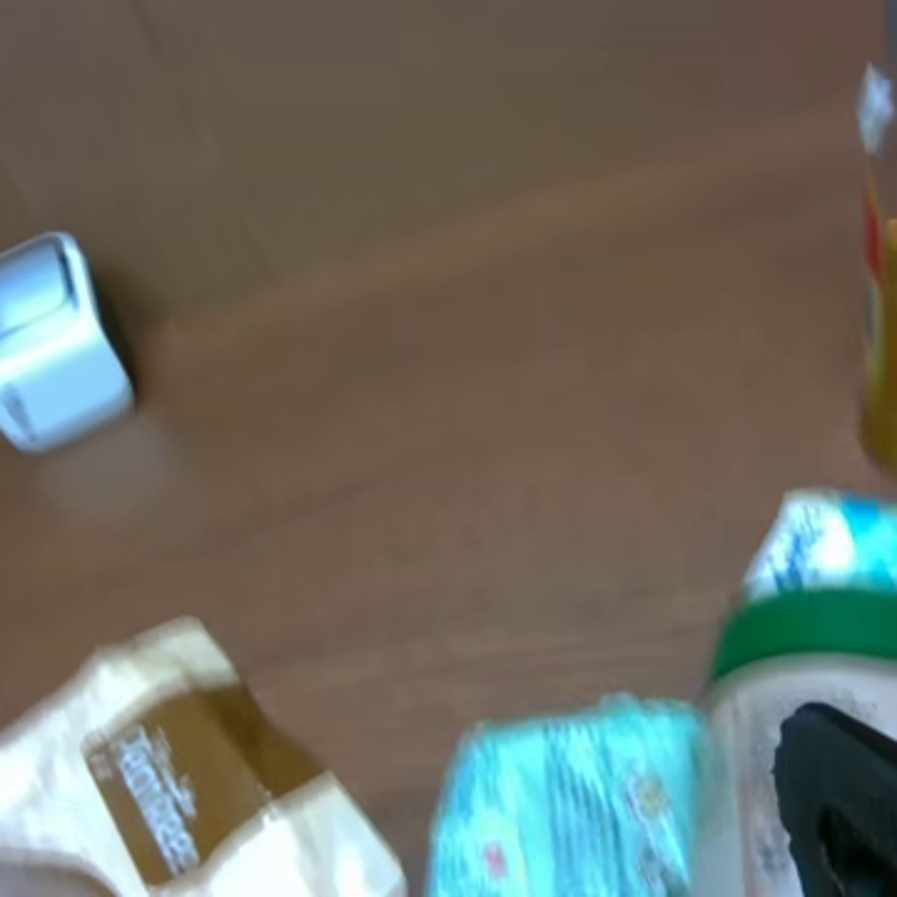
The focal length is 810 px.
Wrist camera view: which way, up or down, to aim the gripper at the tan pouch?
Answer: Down
Do I correct left or right to get aligned with the tan pouch?
Answer: Left
Determine the left-right offset of the green lid located at [828, 621] from the fingertips. Report lengths in mm.
Answer: Right 99 millimeters
how far is the green lid located at [828, 621] in front of gripper along the direction its pointing
Report lengths in mm.
Answer: 78 millimeters
How much approach distance remains between the fingertips and the tan pouch, in mm?
Answer: 123 millimeters
